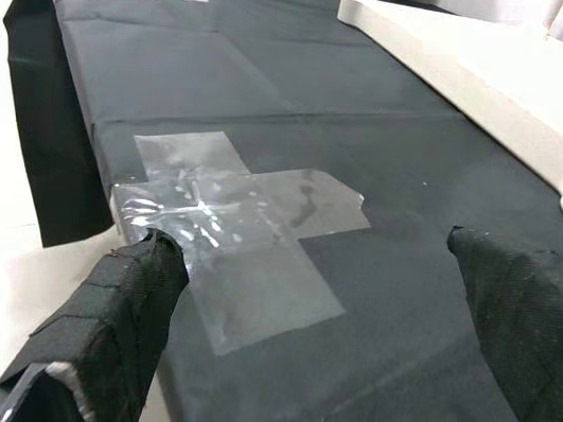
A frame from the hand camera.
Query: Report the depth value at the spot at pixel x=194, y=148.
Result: 265 mm.
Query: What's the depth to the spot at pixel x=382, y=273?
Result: 204 mm.
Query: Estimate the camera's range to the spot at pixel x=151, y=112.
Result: 291 mm.
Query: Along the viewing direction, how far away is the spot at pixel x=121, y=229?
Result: 206 mm.
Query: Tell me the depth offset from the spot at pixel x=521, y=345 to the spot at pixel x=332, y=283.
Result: 117 mm.
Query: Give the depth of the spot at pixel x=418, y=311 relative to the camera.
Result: 188 mm.
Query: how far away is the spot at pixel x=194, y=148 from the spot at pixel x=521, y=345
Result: 220 mm.
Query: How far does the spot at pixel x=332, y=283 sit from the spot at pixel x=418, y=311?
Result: 39 mm.
